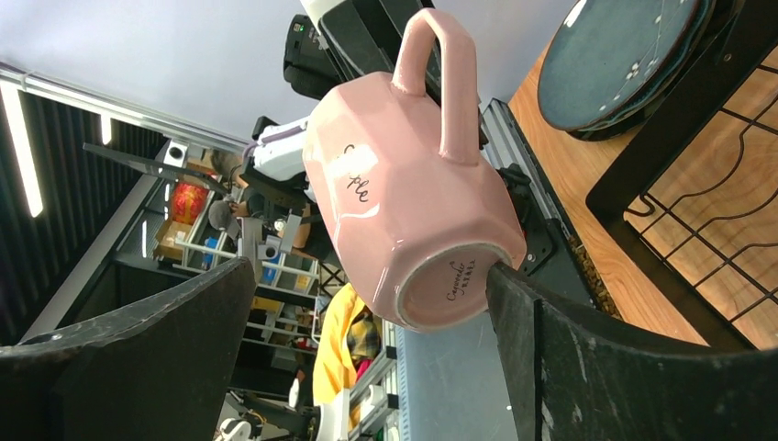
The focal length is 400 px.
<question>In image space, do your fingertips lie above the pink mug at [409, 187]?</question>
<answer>No.</answer>
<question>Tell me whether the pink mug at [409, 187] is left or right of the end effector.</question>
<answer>Right.</answer>
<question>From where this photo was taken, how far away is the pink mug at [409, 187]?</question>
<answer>13.4 centimetres.</answer>
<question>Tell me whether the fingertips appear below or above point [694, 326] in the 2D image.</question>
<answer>Above.</answer>
